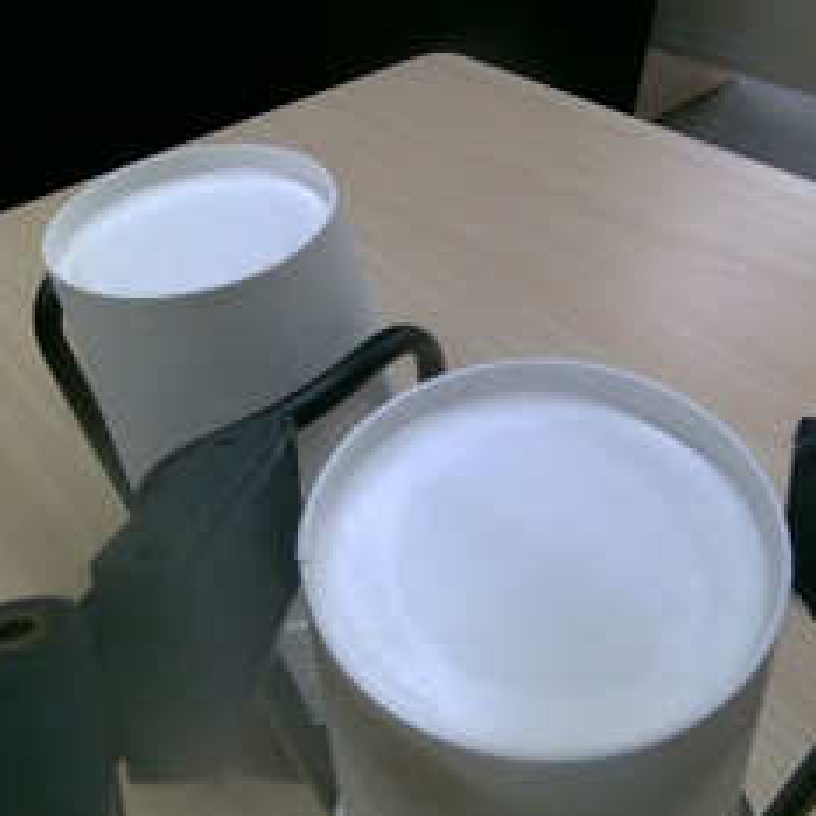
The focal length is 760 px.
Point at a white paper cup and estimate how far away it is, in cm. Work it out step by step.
Pixel: (197, 250)
Edge pixels: (76, 348), (347, 233)
Apparent span = √((347 - 76)² + (348 - 233)²) = 294 px
Physical span ≈ 5.3 cm
Depth = focal length × physical span / apparent span = 760 × 5.3 / 294 = 13.7 cm
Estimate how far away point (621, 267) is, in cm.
38.4
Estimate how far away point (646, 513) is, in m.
0.083
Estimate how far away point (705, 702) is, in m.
0.066
